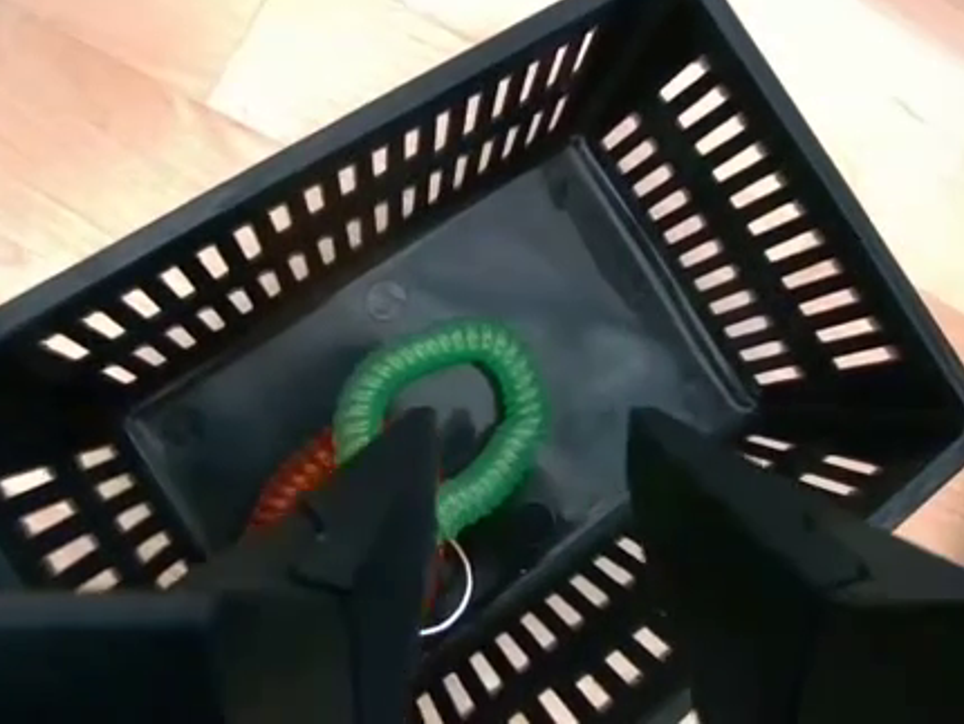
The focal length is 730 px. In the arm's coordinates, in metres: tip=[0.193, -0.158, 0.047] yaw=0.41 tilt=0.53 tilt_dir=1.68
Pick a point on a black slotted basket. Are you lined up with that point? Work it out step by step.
Black slotted basket: at (52, 368)
Going straight down, the gripper lands at: (471, 435)
Offset right in the picture ≈ -0.079 m
Offset up in the picture ≈ 0.011 m
Picture right, in the arm's axes = (cos(yaw), sin(yaw)) = (cos(0.41), sin(0.41)) = (0.917, 0.399)
Picture up, in the arm's axes = (-sin(yaw), cos(yaw)) = (-0.399, 0.917)
Move = offset right × picture right + offset up × picture up = -0.079 × (0.917, 0.399) + 0.011 × (-0.399, 0.917) = (-0.077, -0.021) m
Target = tip + move = (0.193, -0.158) + (-0.077, -0.021) = (0.116, -0.179) m
Distance to move = √((-0.077)² + (-0.021)²) = 0.080 m
Lined up (within 0.02 m)? 0.080 ≥ 0.02, so no
